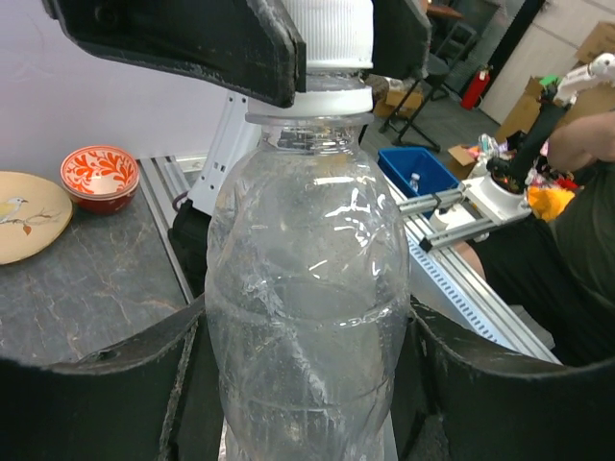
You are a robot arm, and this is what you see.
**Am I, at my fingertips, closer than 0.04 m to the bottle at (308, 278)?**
no

